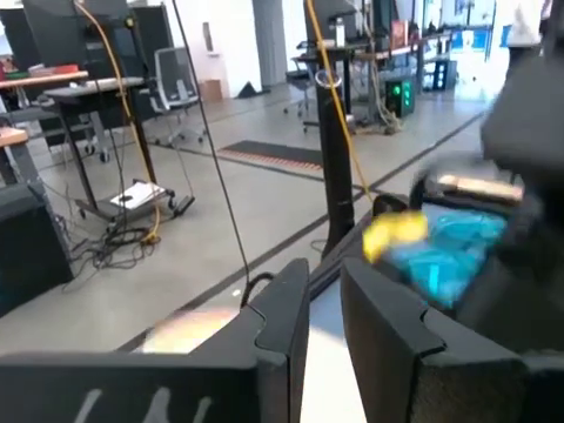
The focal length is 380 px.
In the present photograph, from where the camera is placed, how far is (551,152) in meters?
0.143

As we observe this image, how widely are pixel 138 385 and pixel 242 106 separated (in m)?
6.426

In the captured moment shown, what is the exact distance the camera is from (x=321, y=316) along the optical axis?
51.9cm

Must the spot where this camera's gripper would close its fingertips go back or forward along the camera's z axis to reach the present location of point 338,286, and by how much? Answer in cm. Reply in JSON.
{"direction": "forward", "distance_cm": 46.8}

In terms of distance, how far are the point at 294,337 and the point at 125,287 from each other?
2332mm

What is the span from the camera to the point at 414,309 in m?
0.072

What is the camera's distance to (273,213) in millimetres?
2834

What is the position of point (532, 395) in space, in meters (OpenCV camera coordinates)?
(0.023, 0.017, 0.034)

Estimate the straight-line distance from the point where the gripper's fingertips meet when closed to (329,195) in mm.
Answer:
1821

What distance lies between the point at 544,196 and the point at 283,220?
100.42 inches

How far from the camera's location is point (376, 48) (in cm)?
450.3

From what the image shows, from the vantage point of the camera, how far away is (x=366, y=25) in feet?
13.871

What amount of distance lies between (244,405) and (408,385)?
0.118ft

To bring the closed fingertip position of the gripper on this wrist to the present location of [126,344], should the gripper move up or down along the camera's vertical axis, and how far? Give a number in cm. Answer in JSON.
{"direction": "down", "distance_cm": 59.4}

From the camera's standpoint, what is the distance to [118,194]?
3144mm

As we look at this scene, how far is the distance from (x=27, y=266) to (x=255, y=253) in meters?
1.268

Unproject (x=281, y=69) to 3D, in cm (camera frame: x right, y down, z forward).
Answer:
(-1.0, -226.2, 609.3)

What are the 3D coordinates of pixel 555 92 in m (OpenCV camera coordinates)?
(0.111, -0.048, 0.151)

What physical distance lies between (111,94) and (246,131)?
239.1 centimetres

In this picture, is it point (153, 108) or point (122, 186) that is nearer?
point (122, 186)

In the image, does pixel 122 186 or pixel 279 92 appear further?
pixel 279 92

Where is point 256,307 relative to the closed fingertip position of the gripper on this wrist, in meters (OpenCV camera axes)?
(-0.017, -0.002, -0.035)

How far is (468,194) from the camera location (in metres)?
0.788

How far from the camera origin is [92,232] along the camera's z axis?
110.28 inches

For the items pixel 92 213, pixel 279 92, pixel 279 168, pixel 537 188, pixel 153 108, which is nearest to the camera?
pixel 537 188

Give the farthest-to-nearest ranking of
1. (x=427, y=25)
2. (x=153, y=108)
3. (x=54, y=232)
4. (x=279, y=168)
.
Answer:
(x=427, y=25) > (x=153, y=108) > (x=279, y=168) > (x=54, y=232)
